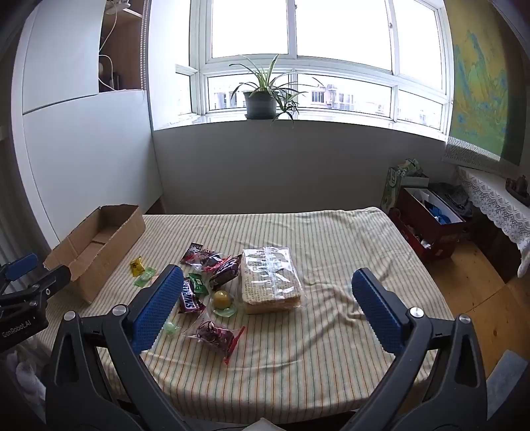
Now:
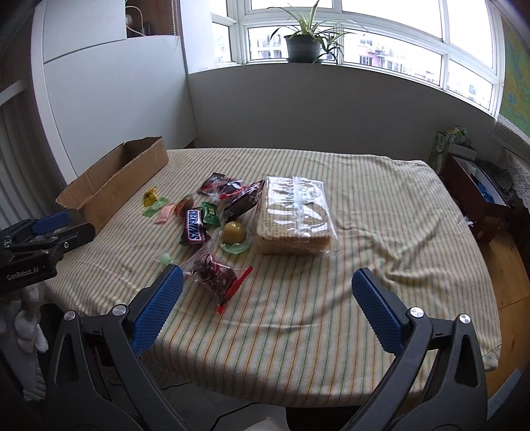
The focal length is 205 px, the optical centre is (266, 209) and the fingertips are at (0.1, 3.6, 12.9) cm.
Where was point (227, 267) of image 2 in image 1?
[226, 329]
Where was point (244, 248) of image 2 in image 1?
[233, 311]
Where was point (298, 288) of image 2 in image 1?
[281, 336]
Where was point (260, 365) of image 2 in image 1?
[266, 395]
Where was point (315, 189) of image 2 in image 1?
[283, 256]
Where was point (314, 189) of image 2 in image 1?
[283, 257]
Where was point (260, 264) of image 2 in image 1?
[248, 323]
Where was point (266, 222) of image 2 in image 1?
[249, 291]
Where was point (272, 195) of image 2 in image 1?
[250, 267]
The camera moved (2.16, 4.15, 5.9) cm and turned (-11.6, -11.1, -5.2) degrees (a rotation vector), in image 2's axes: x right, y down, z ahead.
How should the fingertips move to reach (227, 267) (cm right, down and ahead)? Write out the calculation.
In image 1: (226, 329)
Lens distortion: too large to triangulate
Estimated depth ≈ 18.3 cm
Right of the camera ≈ -3.6 cm
Down from the camera ≈ 5.4 cm
Offset = (right, down, depth) − fingertips = (-3.6, 5.4, 18.3) − (0.1, 3.6, 12.9) = (-3.7, 1.8, 5.4) cm
Is that point where the fingertips would close? no
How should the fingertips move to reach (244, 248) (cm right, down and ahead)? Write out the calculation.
In image 1: (233, 311)
Lens distortion: too large to triangulate
Estimated depth ≈ 23.1 cm
Right of the camera = (x − centre x) × depth / focal length = (244 − 266) × 23.1 / 205 = -2.5 cm
Down from the camera = (y − centre y) × depth / focal length = (248 − 209) × 23.1 / 205 = 4.4 cm
Offset = (right, down, depth) − fingertips = (-2.5, 4.4, 23.1) − (0.1, 3.6, 12.9) = (-2.6, 0.8, 10.2) cm
Is that point where the fingertips would close? no
